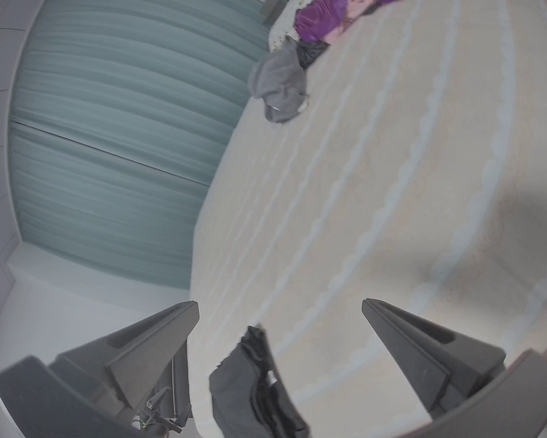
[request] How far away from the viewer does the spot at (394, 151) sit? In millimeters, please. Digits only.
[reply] 164
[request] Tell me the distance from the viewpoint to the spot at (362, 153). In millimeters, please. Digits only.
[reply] 200
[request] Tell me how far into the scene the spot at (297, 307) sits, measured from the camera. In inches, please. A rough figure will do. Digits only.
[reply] 9
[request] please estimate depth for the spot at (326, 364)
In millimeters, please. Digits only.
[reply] 166
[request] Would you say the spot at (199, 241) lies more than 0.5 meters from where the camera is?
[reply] yes
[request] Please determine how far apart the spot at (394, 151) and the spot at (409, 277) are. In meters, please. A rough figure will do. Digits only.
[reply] 0.13
